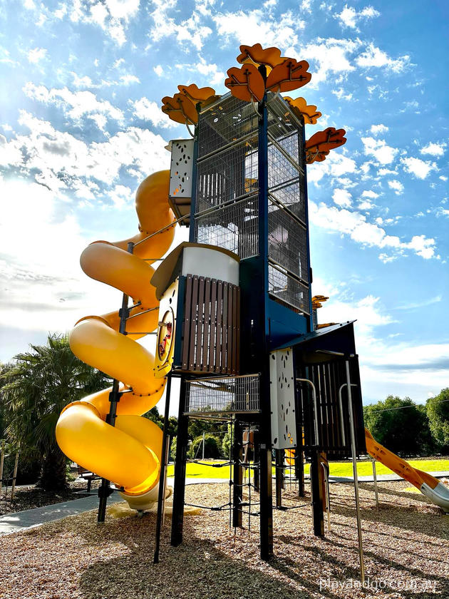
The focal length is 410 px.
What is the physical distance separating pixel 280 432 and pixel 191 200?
548cm

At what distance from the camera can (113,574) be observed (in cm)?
600

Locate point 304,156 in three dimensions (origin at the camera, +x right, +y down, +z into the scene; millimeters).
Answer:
(1998, -3561, 10281)

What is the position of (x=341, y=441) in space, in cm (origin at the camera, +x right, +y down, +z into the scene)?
(245, 297, 862)

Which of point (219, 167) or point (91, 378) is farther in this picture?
point (91, 378)

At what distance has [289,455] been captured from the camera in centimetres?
1706

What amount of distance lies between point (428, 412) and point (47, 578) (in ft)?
110

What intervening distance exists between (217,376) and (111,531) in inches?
167

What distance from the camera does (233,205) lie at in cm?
891

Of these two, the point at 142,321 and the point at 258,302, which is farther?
the point at 142,321

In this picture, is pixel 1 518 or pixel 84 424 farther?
pixel 1 518

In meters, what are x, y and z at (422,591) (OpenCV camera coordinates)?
(2.50, 3.69, 5.21)

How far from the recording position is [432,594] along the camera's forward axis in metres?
5.12

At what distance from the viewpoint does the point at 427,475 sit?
11.8m

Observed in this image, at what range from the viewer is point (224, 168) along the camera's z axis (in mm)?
9570

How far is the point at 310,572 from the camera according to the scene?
5938mm

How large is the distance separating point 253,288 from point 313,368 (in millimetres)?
2650

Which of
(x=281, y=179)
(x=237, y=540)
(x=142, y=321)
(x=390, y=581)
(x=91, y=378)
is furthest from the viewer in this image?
(x=91, y=378)

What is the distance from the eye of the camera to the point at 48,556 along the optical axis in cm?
691

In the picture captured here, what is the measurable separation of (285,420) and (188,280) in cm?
307

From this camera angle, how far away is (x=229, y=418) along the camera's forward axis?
8555 mm

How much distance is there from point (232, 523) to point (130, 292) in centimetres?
598

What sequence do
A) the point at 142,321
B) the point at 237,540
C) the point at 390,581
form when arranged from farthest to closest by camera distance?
the point at 142,321 > the point at 237,540 > the point at 390,581
